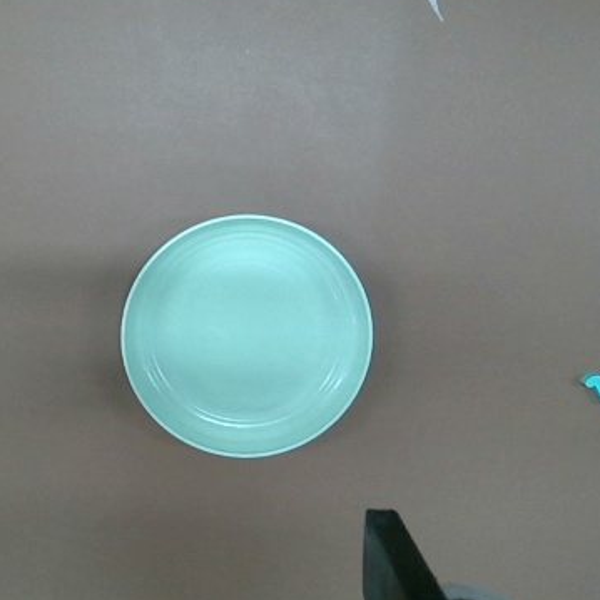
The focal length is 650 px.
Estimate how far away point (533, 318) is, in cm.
53.3
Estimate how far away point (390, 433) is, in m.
0.550
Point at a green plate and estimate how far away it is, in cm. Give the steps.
Location: (246, 321)
Edge pixels: (121, 335), (371, 335)
Size in the image = 371 - 121 = 250 px
Real size ≈ 19.8 cm
Distance = focal length · real size / size in the image = 650 · 19.8 / 250 = 51.5 cm
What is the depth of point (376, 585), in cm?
14.0
